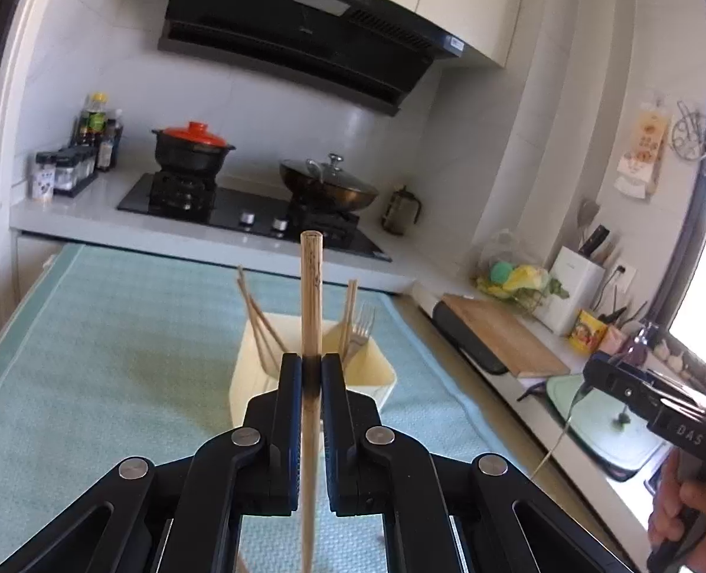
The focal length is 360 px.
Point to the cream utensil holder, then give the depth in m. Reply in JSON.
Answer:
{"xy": [251, 376], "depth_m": 0.363}

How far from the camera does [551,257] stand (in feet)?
3.456

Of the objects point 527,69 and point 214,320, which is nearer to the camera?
point 214,320

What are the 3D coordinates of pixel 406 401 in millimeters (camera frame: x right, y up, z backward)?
(91, -189, -577)

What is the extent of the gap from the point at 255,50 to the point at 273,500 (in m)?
1.235

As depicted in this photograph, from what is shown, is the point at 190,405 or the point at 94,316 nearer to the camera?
the point at 190,405

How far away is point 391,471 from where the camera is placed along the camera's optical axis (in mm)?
66

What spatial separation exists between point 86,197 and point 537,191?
4.395 feet

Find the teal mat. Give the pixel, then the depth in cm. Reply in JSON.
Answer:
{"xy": [104, 353], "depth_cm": 40.7}

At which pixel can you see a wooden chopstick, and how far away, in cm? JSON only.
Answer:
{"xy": [309, 294], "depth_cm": 14.0}

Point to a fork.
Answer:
(361, 329)

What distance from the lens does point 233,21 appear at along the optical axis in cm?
84.0

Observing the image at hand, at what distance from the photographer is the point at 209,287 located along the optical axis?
67.0cm

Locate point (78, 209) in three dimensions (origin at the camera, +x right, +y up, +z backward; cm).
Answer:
(-59.9, 16.7, -62.4)

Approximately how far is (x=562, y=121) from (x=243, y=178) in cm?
115.4

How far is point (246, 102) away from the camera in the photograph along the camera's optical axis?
111.2 cm

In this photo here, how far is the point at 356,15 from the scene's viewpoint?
86.5 centimetres

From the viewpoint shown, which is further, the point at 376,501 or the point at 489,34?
the point at 489,34

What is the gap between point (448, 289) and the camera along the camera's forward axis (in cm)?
99.5

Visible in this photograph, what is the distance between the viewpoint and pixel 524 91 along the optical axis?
3.073ft

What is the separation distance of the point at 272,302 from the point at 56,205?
21.57 inches
